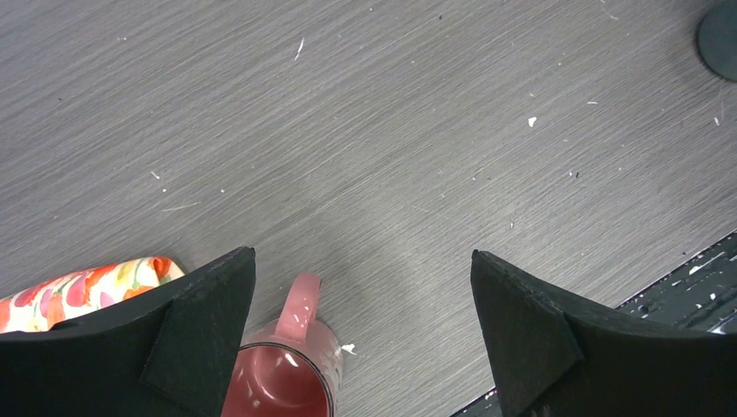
With the picture turned half a revolution, where would the pink cup at [288, 373] lie relative to the gripper, right or left? right
In the camera image, which side of the pink cup at [288, 373], right or left, is the one farther from the gripper? left
